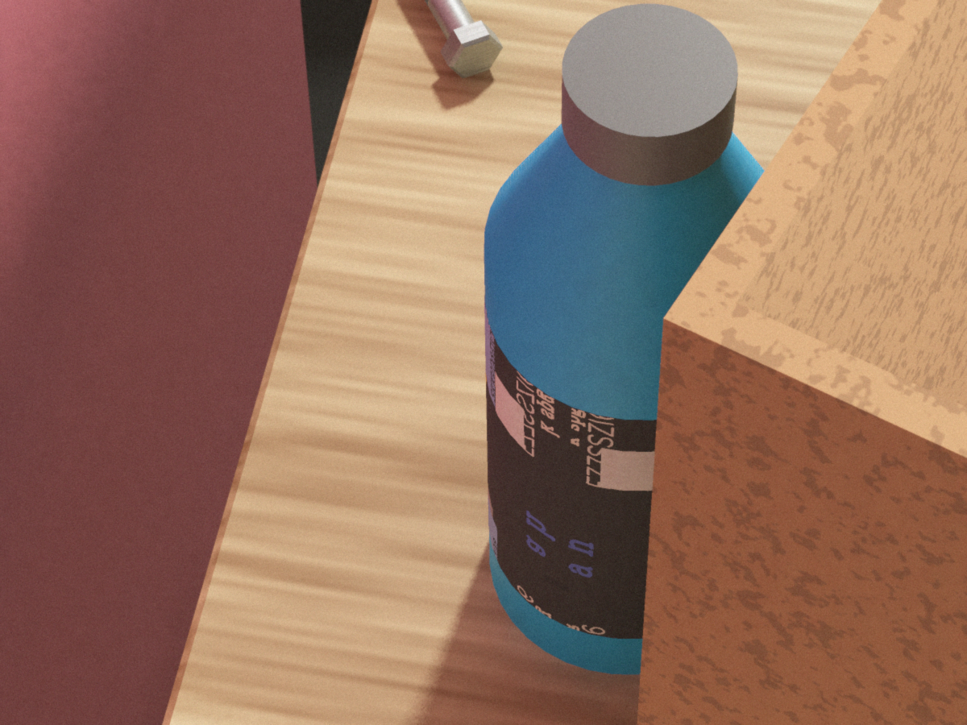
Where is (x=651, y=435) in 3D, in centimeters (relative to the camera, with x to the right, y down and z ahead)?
(3.1, 1.3, 53.9)

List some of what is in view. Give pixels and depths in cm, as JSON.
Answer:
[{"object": "bottle", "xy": [599, 319], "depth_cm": 51.9}]

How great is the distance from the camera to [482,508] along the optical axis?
63.6cm

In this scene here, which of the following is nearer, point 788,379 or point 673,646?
point 788,379

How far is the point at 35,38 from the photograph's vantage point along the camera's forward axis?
0.661 metres

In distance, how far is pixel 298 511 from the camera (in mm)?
636

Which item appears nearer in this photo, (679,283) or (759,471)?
(759,471)

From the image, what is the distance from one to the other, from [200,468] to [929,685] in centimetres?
50.2

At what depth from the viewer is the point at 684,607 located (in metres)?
0.448

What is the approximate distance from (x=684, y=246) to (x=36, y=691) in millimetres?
299

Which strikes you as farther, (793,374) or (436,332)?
(436,332)

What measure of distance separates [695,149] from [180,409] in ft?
1.284

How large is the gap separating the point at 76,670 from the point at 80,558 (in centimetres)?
3.4

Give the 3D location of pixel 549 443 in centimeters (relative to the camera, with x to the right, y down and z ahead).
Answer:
(1.2, 1.5, 55.1)

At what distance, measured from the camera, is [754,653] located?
1.465 feet

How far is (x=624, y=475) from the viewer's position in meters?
0.550

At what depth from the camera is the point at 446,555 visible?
2.065ft

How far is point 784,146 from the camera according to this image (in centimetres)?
41.0
